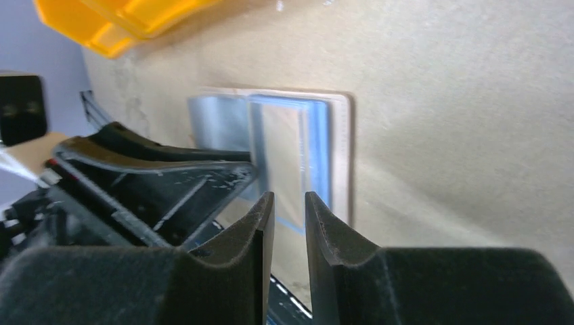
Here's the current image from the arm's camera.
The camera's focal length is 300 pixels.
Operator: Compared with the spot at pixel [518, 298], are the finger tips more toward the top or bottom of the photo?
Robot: top
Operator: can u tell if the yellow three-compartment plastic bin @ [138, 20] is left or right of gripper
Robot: left
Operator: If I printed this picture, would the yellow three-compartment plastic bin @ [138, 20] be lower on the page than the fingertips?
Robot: no
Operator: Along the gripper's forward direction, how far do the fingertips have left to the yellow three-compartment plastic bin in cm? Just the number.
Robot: 14.9
